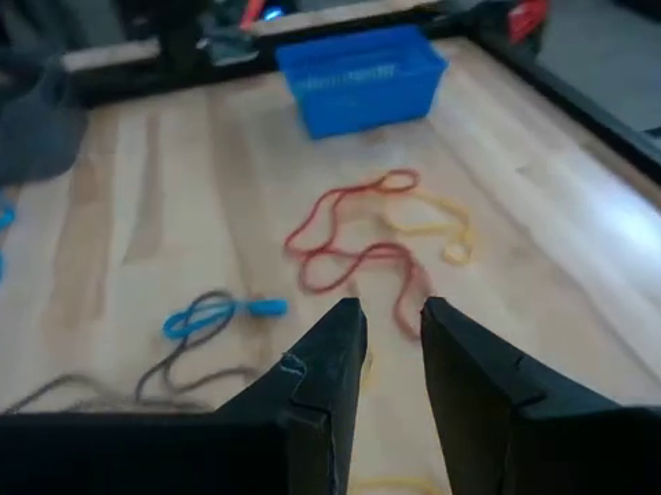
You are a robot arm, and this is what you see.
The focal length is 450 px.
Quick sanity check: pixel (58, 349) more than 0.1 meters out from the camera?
Yes
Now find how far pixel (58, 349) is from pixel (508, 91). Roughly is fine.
Approximately 0.49 meters
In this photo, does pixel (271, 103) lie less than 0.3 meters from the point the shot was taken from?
No
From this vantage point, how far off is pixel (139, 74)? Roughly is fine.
Approximately 0.55 meters
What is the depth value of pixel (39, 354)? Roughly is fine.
Approximately 0.31 meters
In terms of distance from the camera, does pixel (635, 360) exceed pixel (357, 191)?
No
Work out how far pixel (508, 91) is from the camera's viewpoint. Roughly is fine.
Approximately 0.49 meters
